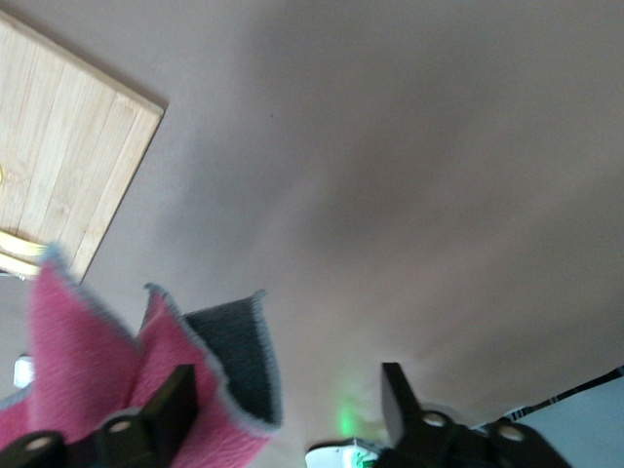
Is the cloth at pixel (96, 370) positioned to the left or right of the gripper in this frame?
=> left
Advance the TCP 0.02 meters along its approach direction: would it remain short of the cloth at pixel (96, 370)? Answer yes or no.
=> No
